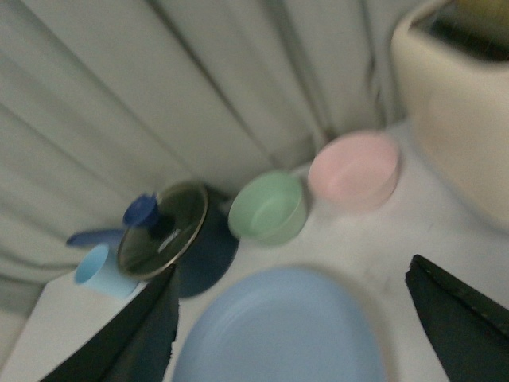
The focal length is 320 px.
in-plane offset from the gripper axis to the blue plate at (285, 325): 2 centimeters right; 23 centimeters down
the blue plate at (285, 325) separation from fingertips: 27 centimeters
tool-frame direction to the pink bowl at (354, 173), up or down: down
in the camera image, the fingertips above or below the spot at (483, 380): above
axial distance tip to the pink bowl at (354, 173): 30 centimeters
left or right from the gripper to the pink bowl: right
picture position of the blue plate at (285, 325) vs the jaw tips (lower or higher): lower
